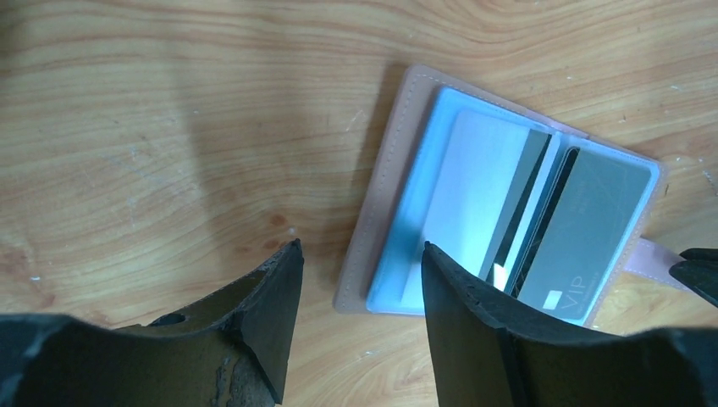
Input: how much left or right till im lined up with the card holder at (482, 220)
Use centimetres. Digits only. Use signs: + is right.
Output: 5.3
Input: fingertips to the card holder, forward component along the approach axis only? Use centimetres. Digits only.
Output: 1.8
